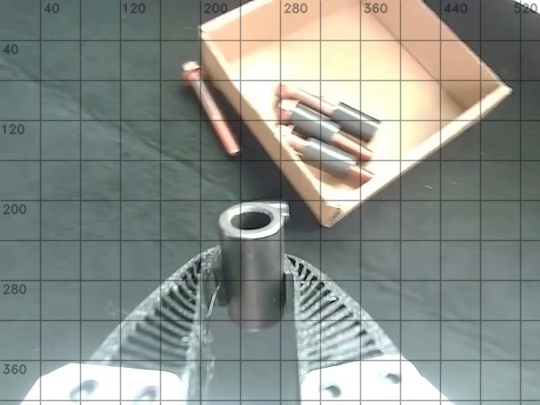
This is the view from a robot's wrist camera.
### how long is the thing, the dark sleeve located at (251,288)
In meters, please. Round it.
0.04

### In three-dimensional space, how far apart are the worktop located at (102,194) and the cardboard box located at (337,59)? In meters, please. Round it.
0.22

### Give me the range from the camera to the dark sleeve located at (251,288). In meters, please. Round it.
0.12

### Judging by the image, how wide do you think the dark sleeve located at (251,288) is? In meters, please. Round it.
0.02

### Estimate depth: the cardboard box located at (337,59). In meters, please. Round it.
0.34

